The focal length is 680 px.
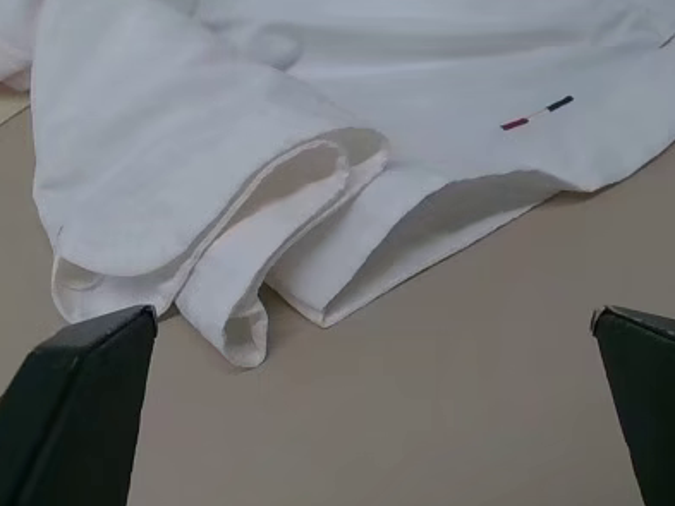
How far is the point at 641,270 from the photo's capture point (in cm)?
25.1

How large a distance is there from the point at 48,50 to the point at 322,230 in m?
0.157

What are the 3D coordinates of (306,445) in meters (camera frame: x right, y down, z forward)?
(-0.011, 0.064, 0.220)

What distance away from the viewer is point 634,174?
11.06 inches

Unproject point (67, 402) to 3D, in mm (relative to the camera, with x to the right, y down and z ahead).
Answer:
(-27, 15, 66)

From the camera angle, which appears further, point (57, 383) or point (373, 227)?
point (373, 227)

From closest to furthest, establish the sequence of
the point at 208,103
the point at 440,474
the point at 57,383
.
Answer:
1. the point at 57,383
2. the point at 440,474
3. the point at 208,103

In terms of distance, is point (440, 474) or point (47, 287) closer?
point (440, 474)

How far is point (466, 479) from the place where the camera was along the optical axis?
20.4 cm

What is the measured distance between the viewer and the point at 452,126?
0.305 metres

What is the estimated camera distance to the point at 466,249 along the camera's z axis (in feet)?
0.860

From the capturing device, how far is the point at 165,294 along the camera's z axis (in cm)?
24.7

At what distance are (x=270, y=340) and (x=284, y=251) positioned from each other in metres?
0.035

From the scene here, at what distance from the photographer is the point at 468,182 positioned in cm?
26.7

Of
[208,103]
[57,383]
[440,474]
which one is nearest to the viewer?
[57,383]

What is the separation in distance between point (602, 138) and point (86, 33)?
230mm

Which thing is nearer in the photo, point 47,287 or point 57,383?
point 57,383

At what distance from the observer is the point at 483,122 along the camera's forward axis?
30.5cm

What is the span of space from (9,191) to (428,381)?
0.227m

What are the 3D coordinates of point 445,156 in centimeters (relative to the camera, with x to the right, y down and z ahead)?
(4.5, -4.1, 29.3)

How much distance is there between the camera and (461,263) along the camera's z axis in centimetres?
25.8

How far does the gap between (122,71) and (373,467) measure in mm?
193

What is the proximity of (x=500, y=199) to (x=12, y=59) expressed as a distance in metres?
0.254
